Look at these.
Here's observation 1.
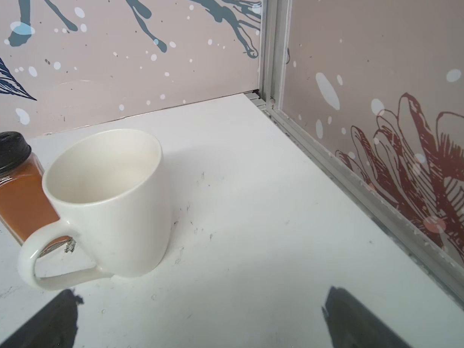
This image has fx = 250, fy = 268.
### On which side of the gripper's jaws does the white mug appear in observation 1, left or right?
left

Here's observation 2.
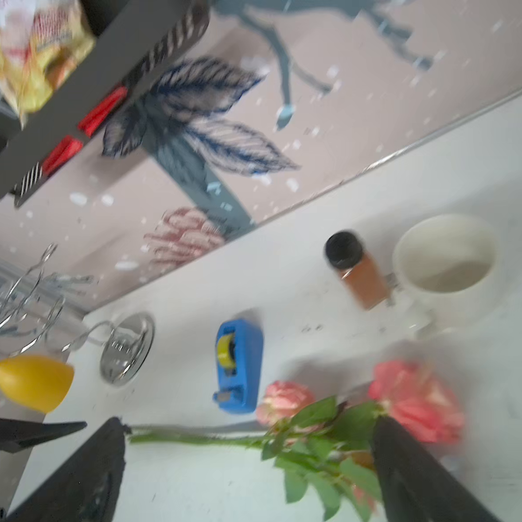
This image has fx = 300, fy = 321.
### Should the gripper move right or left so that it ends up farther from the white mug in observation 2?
left

